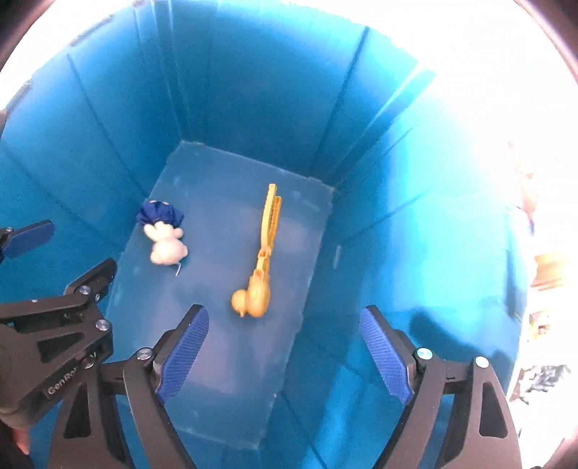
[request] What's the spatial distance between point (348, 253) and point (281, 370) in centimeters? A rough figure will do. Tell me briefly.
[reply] Going straight from point (348, 253) to point (281, 370) covers 20cm.
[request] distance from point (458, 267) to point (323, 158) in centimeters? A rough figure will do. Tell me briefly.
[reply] Point (458, 267) and point (323, 158) are 28cm apart.
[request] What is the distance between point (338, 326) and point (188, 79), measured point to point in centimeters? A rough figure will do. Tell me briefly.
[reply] Point (338, 326) and point (188, 79) sit about 39cm from each other.
